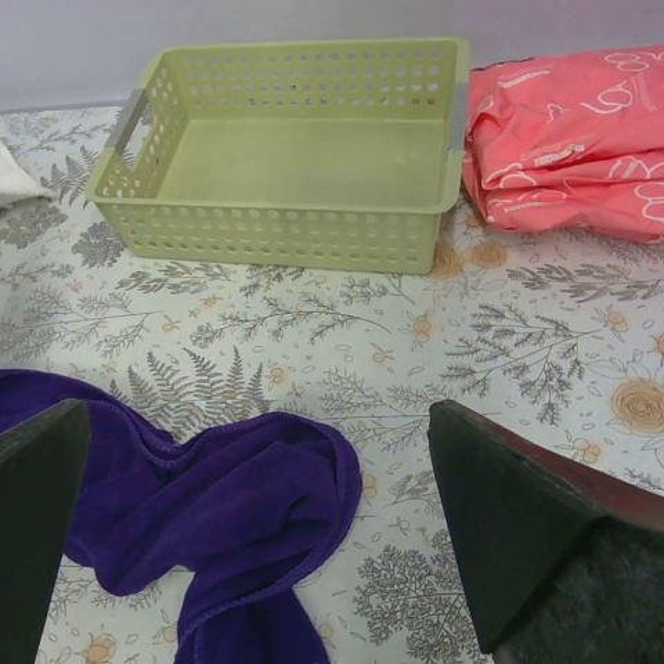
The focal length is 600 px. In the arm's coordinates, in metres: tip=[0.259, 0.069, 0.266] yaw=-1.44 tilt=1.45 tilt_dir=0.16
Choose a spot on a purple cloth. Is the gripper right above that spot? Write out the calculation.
Purple cloth: at (231, 504)
Going straight down, the gripper lands at: (341, 592)
Error right in the image: about -0.060 m
Error up in the image: about 0.044 m
Image right, in the arm's axes = (cos(yaw), sin(yaw)) = (cos(-1.44), sin(-1.44)) = (0.130, -0.991)
Image up, in the arm's axes = (-sin(yaw), cos(yaw)) = (0.991, 0.130)
Move = error right * image right + error up * image up = -0.060 * (0.130, -0.991) + 0.044 * (0.991, 0.130) = (0.036, 0.065) m
Target = tip + move = (0.259, 0.069) + (0.036, 0.065) = (0.295, 0.134) m
Length of the move = sqrt(0.036^2 + 0.065^2) = 0.074 m
Lined up (within 0.02 m)? 0.074 >= 0.02, so no
